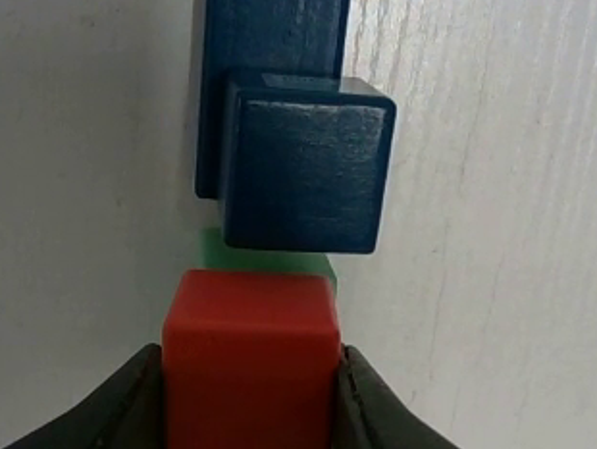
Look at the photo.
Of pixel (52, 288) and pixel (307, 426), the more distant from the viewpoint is pixel (52, 288).
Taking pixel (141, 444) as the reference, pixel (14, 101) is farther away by 0.059m.
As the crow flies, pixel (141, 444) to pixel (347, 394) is 0.032m.
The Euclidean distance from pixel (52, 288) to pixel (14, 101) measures 0.046m.
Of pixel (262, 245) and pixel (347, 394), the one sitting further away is pixel (262, 245).
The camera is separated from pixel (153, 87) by 0.173m.
